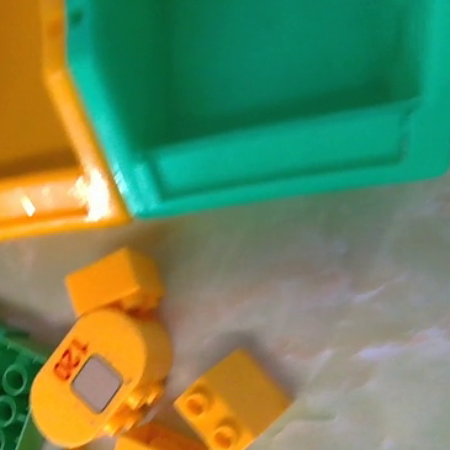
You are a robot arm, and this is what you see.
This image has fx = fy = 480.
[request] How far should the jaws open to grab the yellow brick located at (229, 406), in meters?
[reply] ~0.037 meters
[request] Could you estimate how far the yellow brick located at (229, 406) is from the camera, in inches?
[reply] ~7.2 inches
